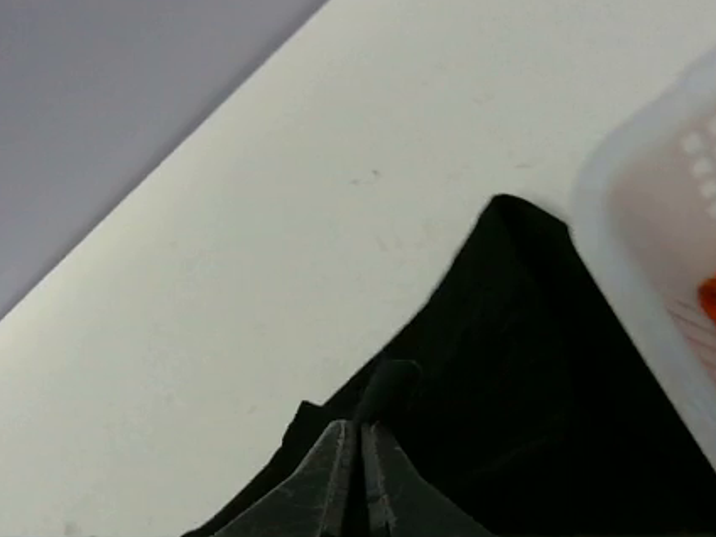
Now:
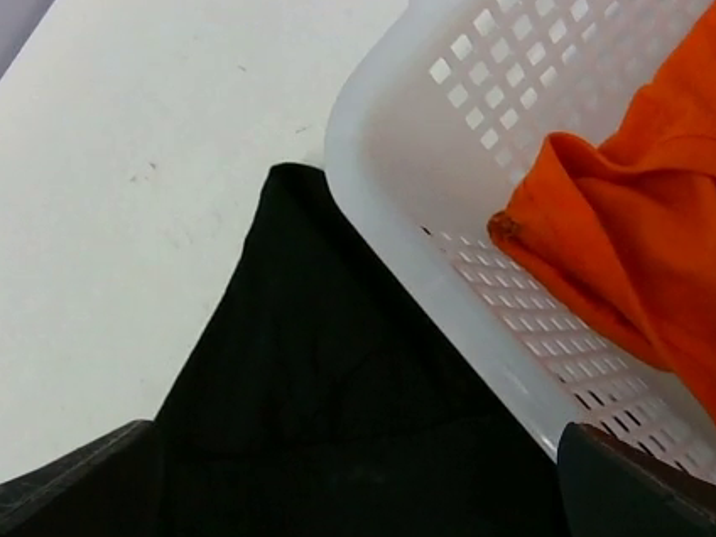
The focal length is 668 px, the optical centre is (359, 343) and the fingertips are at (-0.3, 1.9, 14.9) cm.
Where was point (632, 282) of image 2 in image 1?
out of view
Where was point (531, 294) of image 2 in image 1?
out of view
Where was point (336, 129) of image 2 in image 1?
[587, 181]
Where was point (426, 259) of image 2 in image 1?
[653, 309]
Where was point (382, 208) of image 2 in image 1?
[616, 256]
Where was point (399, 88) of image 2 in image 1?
[650, 153]
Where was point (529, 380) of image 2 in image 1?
out of view
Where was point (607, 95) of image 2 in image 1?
out of view
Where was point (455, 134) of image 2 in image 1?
[687, 200]
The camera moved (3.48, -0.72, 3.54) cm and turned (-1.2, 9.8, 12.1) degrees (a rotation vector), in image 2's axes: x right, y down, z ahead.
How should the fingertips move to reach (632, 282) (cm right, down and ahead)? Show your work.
In image 1: out of view, so can't triangulate
Estimated depth ≈ 25.0 cm
Right of the camera = (x - centre x) × depth / focal length = (632 - 359) × 25.0 / 668 = 10.2 cm
Down from the camera = (y - centre y) × depth / focal length = (282 - 343) × 25.0 / 668 = -2.3 cm
Offset = (right, down, depth) - fingertips = (10.2, -2.3, 25.0) - (-0.3, 1.9, 14.9) = (10.5, -4.2, 10.1) cm
Would the fingertips close on that exact spot? no
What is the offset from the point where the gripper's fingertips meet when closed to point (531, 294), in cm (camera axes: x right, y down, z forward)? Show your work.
In image 1: out of view, so can't triangulate
Estimated depth ≈ 24.5 cm
Right of the camera = (x - centre x) × depth / focal length = (531 - 359) × 24.5 / 668 = 6.3 cm
Down from the camera = (y - centre y) × depth / focal length = (294 - 343) × 24.5 / 668 = -1.8 cm
Offset = (right, down, depth) - fingertips = (6.3, -1.8, 24.5) - (-0.3, 1.9, 14.9) = (6.6, -3.7, 9.6) cm
Would the fingertips close on that exact spot? no
